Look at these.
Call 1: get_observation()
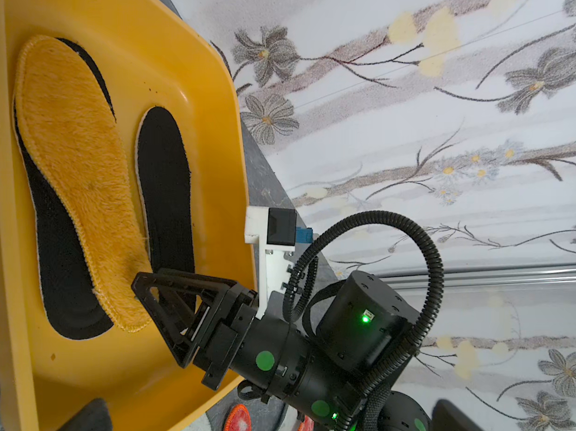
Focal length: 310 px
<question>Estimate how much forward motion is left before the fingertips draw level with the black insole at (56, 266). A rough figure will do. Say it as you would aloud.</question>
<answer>Fourteen centimetres.</answer>
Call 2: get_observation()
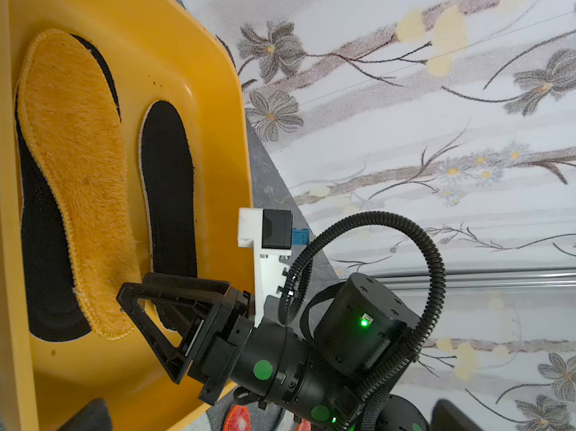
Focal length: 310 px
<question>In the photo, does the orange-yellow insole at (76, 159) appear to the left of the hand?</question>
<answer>Yes.</answer>
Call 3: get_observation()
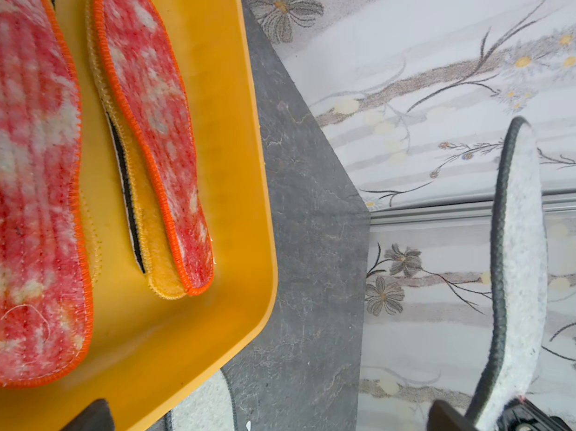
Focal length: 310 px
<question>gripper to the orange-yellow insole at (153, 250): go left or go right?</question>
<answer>Left.</answer>
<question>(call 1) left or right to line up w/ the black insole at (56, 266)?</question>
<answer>Left.</answer>
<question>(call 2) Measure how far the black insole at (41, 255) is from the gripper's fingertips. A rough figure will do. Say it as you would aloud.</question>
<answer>Twenty-one centimetres.</answer>
